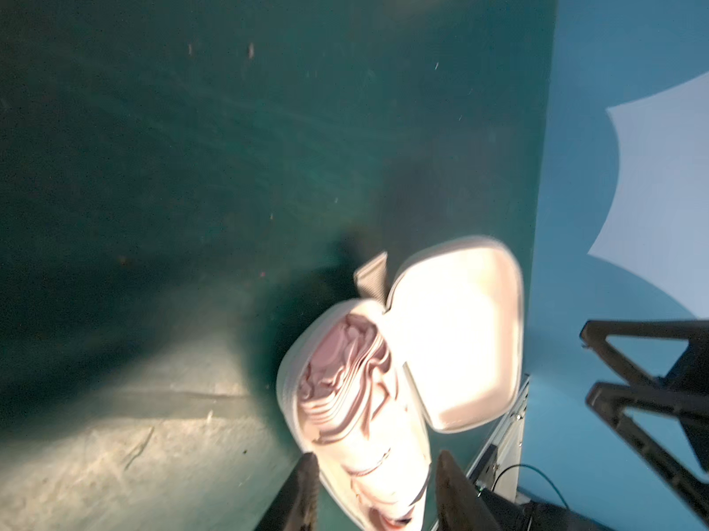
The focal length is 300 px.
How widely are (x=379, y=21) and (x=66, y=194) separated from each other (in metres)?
0.162

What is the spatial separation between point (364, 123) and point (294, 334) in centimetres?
11.4

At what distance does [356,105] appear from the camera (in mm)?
165

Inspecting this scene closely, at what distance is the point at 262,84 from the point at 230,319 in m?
0.091

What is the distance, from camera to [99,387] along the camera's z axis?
0.099 meters

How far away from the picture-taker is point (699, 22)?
1.162ft

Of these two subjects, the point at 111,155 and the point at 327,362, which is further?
the point at 327,362

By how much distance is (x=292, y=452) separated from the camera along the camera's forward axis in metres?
0.157

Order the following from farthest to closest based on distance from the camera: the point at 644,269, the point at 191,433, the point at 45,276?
the point at 644,269
the point at 191,433
the point at 45,276

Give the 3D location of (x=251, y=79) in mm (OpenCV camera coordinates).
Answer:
(-40, -67, 125)

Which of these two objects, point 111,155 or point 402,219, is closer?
point 111,155

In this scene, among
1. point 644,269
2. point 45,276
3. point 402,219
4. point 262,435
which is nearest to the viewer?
point 45,276

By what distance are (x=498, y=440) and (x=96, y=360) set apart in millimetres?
553

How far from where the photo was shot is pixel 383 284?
0.168 m

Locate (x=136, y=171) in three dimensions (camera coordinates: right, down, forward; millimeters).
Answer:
(-68, -27, 102)

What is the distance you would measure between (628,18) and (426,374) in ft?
1.729

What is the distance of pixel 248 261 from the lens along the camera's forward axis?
131mm

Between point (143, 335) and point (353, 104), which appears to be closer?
point (143, 335)

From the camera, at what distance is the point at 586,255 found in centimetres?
47.1

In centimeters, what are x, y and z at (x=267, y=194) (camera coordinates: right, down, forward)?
(-3.7, -2.8, 13.4)

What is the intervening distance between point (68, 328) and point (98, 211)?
0.110 feet

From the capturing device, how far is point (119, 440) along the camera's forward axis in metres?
0.104

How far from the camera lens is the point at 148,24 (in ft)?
0.334
